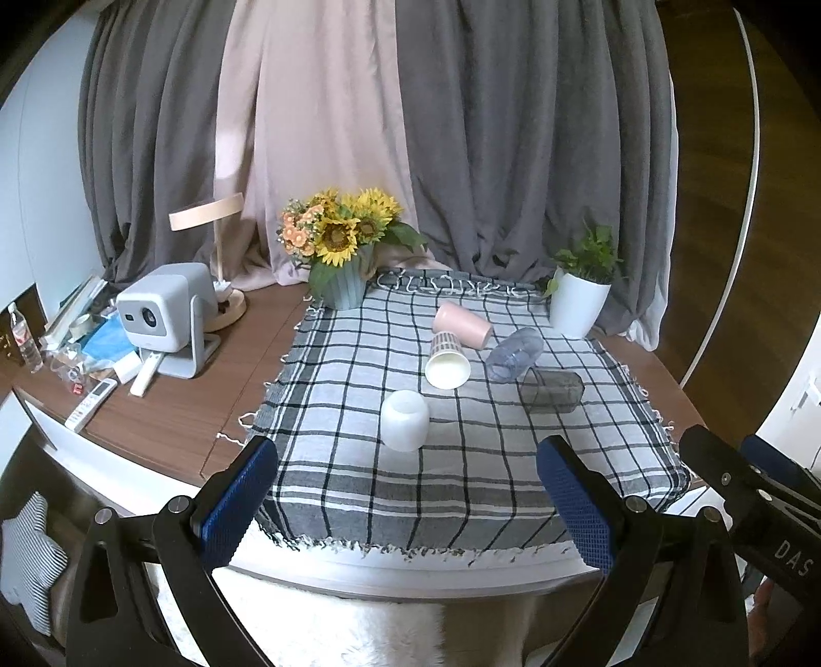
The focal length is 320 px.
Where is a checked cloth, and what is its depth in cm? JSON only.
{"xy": [471, 489], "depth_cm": 35.8}
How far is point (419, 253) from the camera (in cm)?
81.2
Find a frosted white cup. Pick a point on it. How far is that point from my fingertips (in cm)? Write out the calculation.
Where the fingertips would meet: at (406, 430), depth ≈ 13.1 cm
Frosted white cup: at (403, 415), depth ≈ 38.0 cm
Ahead = object depth - fingertip depth = 38.0 - 13.1 = 24.9 cm
Right of the fingertips ≈ -0.4 cm
Down from the fingertips ≈ 4.7 cm
Total distance = √(ahead² + right² + down²) = √(24.9² + (-0.4)² + 4.7²) = 25.3 cm
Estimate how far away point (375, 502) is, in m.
0.34
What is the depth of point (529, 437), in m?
0.43
